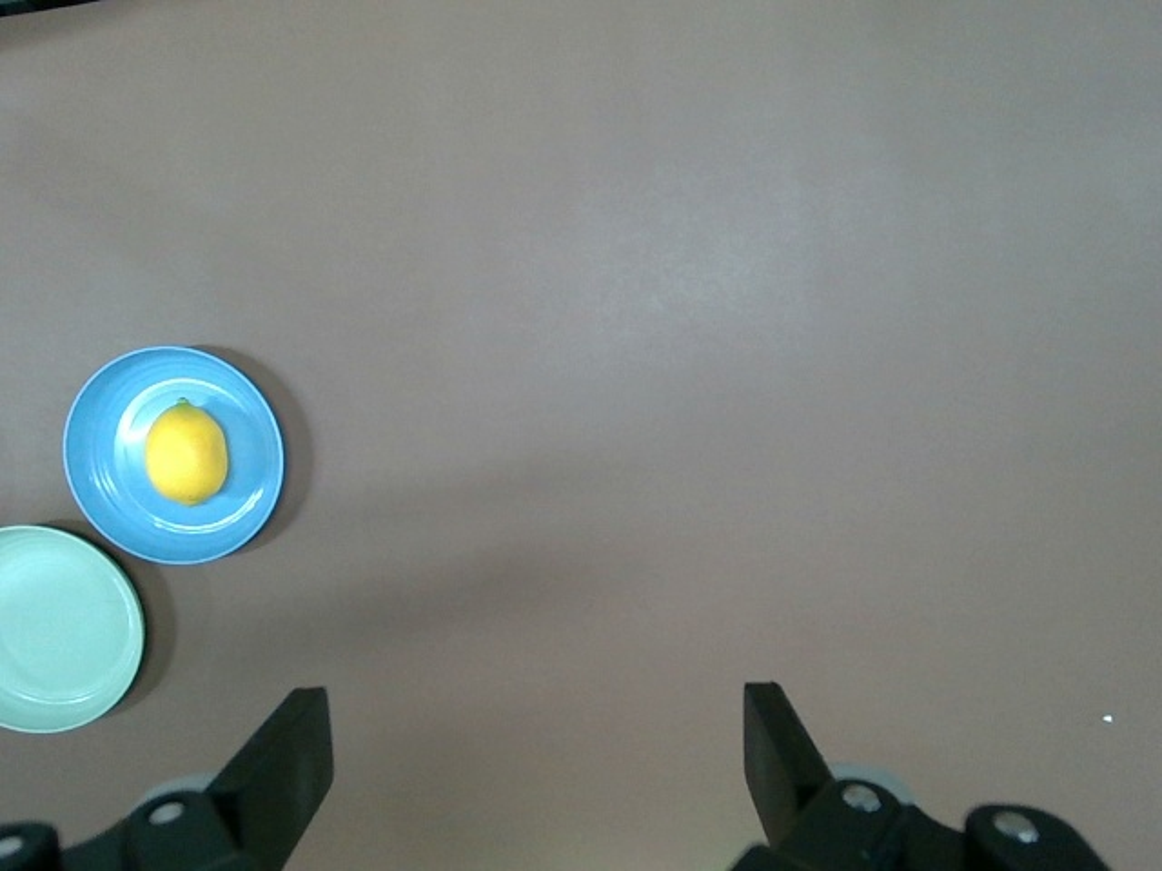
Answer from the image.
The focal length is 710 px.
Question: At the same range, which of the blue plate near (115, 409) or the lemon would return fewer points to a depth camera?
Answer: the lemon

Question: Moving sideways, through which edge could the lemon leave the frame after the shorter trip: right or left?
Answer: left

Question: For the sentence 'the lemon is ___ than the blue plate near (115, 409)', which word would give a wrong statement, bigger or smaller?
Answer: bigger

